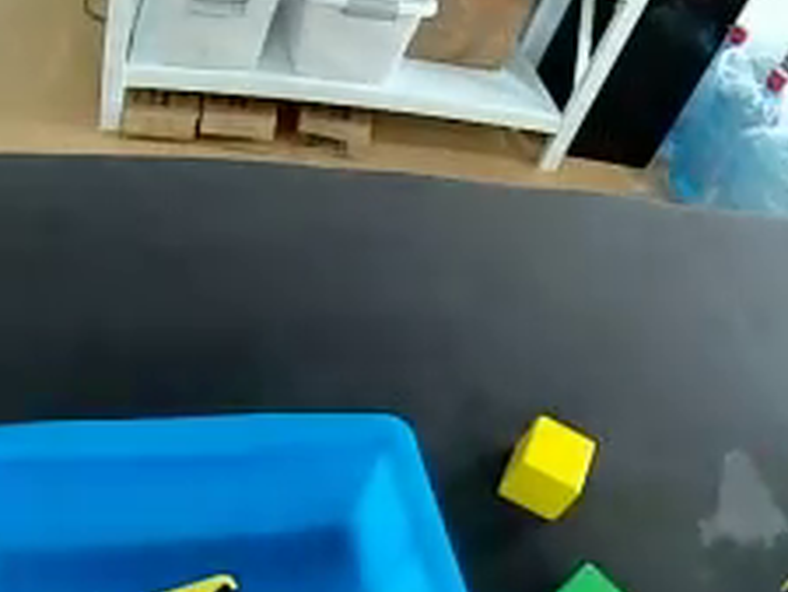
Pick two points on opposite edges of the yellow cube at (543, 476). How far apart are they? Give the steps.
Physical span ≈ 4.2 cm
Opposite edges: (527, 510), (568, 428)
Apparent span = √((568 - 527)² + (510 - 428)²) = 92 px
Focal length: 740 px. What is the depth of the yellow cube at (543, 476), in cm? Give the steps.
Depth = focal length · physical span / apparent span = 740 · 4.2 / 92 = 33.8 cm
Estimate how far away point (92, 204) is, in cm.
34.8
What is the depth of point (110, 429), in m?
0.21
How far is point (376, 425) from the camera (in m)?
0.25
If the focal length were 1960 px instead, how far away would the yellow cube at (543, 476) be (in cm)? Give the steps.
Depth = focal length · physical span / apparent span = 1960 · 4.2 / 92 = 89.5 cm
